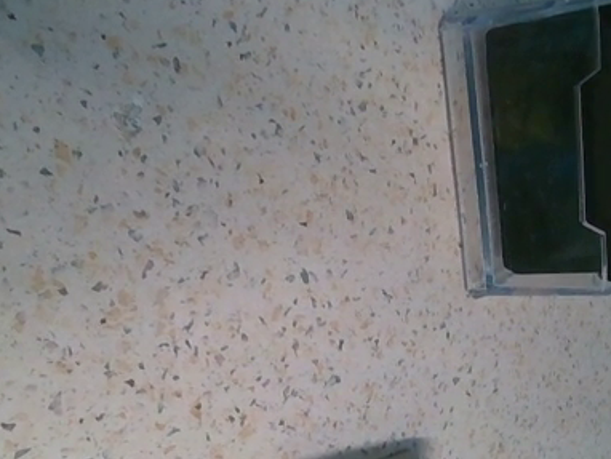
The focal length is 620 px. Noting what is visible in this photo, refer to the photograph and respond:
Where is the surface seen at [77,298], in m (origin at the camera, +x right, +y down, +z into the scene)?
(-0.054, 0.016, 0.143)

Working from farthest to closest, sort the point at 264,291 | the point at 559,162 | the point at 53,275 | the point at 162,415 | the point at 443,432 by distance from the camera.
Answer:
the point at 443,432 > the point at 559,162 > the point at 264,291 > the point at 162,415 > the point at 53,275

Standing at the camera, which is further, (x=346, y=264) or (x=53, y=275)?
(x=346, y=264)

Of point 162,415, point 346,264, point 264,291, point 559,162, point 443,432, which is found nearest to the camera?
point 162,415

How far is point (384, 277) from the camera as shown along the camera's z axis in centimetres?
21.8

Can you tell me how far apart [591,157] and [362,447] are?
0.418 ft

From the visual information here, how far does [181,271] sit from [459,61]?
0.446 ft

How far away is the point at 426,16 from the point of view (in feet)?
0.732

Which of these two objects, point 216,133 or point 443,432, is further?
point 443,432

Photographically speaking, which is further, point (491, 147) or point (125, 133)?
point (491, 147)

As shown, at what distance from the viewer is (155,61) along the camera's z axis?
0.503ft

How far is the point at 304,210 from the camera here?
0.626 ft

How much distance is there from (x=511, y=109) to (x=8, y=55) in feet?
0.564

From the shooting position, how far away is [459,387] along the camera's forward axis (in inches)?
10.06

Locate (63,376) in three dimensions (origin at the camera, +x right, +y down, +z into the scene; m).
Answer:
(-0.057, 0.035, 0.141)

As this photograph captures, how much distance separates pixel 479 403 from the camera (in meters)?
0.267

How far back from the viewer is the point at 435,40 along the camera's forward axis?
228 millimetres

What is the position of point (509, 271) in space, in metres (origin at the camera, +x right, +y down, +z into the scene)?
(0.078, 0.016, 0.247)

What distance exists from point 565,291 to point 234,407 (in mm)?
136

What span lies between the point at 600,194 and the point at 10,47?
0.627 feet

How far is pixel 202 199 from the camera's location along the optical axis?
165 mm

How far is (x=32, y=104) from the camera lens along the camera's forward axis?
13.3 centimetres

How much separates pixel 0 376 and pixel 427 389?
0.526 ft
